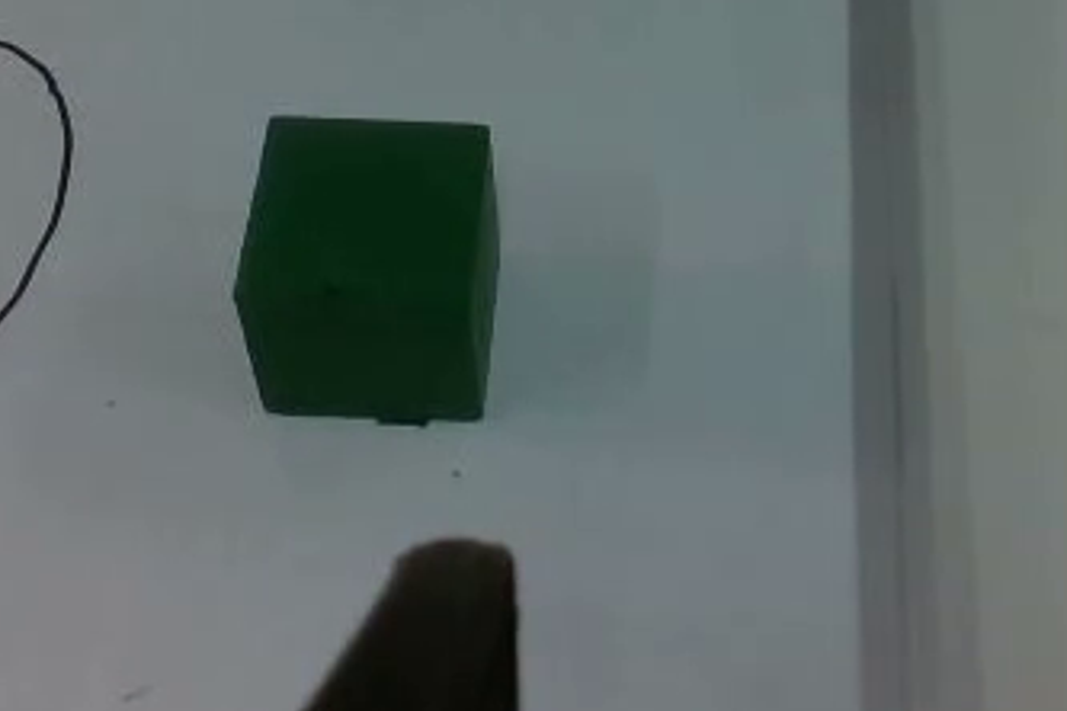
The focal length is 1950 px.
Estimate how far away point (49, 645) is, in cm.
40.6
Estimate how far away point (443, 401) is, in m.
0.429
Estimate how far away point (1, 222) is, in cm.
48.1
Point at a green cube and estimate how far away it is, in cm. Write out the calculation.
Pixel: (373, 273)
Edges: (360, 416), (373, 119)
Size in pixels = sqrt((373 - 360)^2 + (416 - 119)^2) = 297 px
Physical size ≈ 6.6 cm
Distance from the camera = focal length * physical size / size in pixels = 1950 * 6.6 / 297 = 43.3 cm
